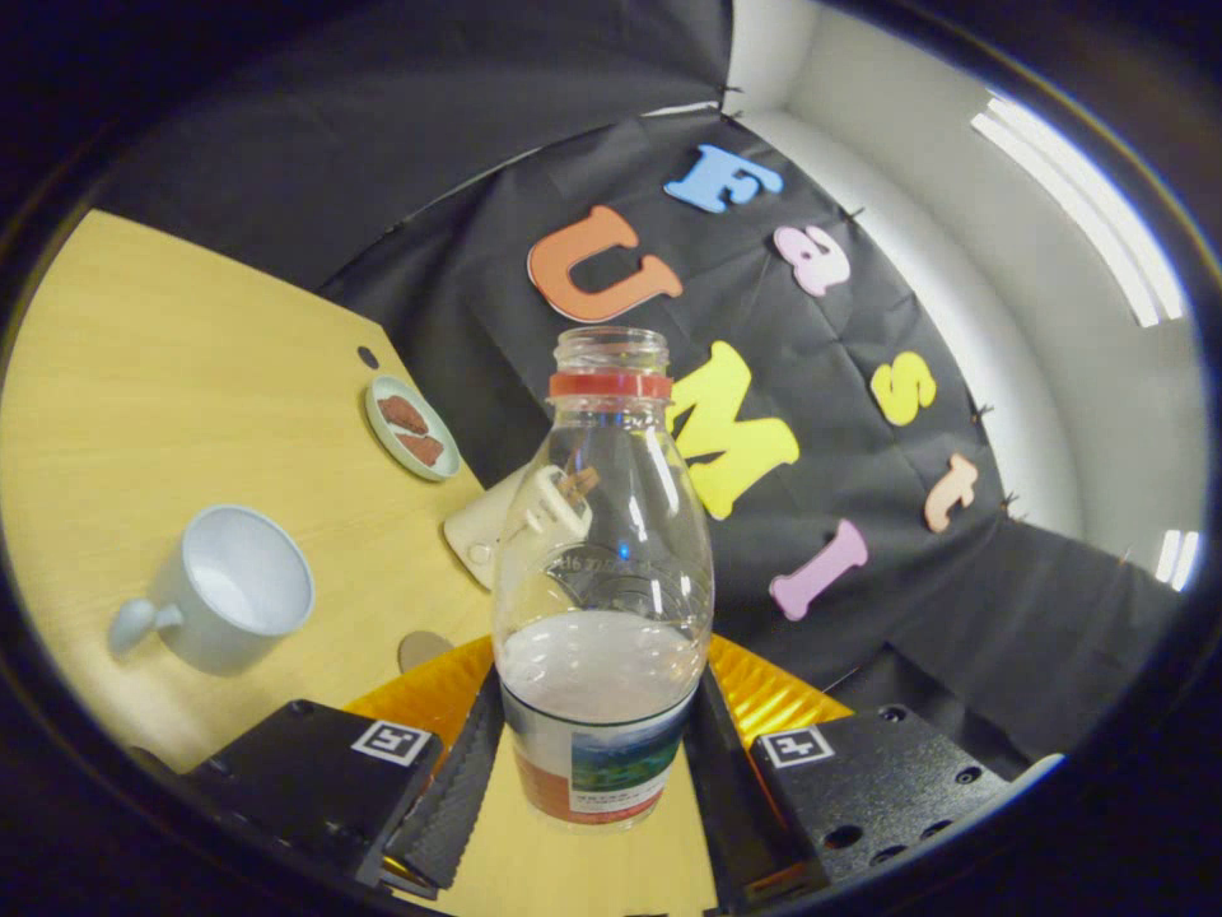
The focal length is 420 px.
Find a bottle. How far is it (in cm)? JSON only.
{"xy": [602, 594], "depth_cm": 9.2}
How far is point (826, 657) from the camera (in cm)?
90.8
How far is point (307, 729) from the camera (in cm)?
5.7
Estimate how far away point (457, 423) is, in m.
0.81
